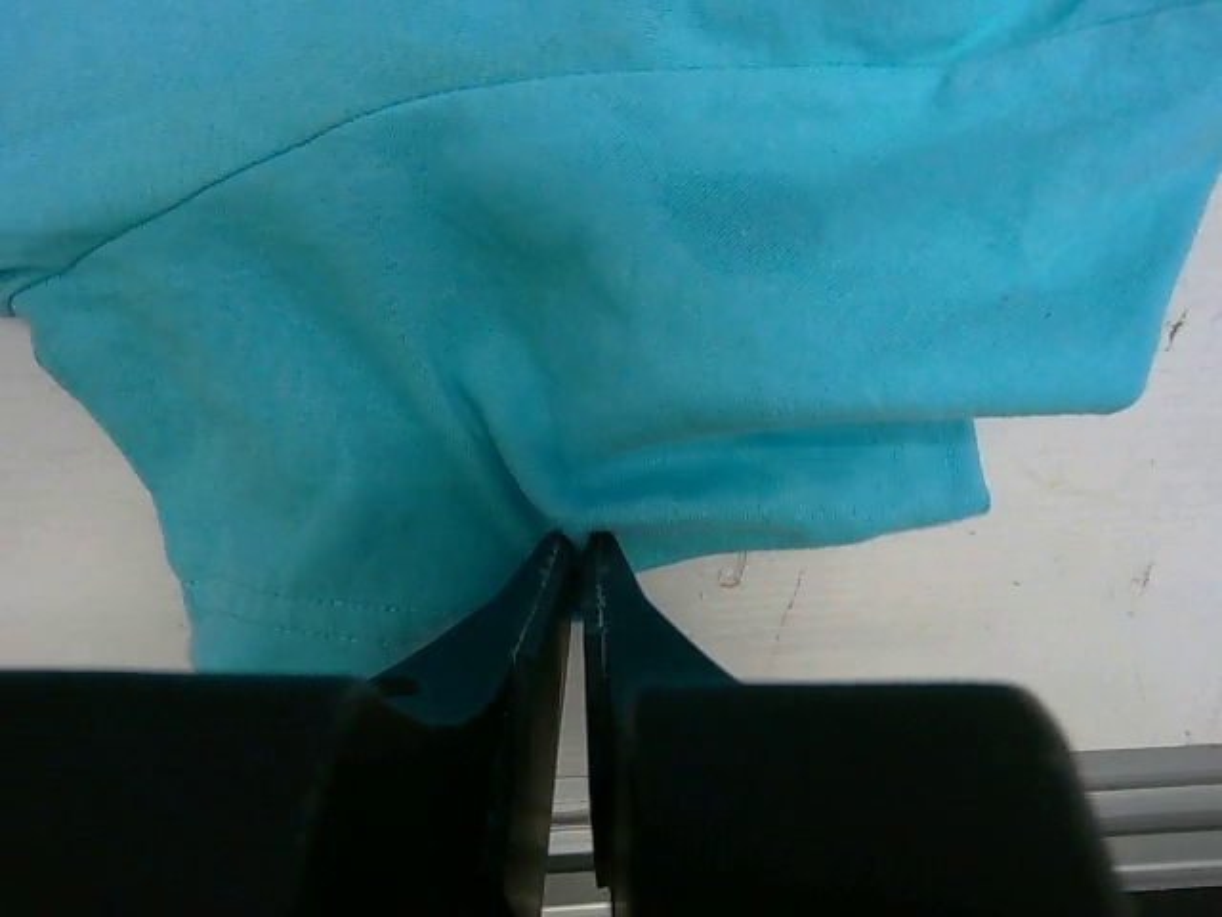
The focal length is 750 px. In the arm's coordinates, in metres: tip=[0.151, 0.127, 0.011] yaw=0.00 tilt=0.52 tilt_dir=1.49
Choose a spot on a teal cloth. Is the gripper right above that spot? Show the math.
Teal cloth: pixel (413, 287)
Spot straight below the gripper: (580, 553)
Offset right in the image ~ -0.027 m
Offset up in the image ~ 0.053 m
Image right, in the arm's axes = (cos(yaw), sin(yaw)) = (cos(0.00), sin(0.00)) = (1.000, 0.000)
Image up, in the arm's axes = (-sin(yaw), cos(yaw)) = (0.000, 1.000)
Move = offset right * image right + offset up * image up = -0.027 * (1.000, 0.000) + 0.053 * (0.000, 1.000) = (-0.027, 0.053) m
Goal = tip + move = (0.151, 0.127) + (-0.027, 0.053) = (0.124, 0.180) m
Length of the move = sqrt((-0.027)**2 + 0.053**2) = 0.059 m
Lined up (within 0.02 m)? 0.059 >= 0.02, so no
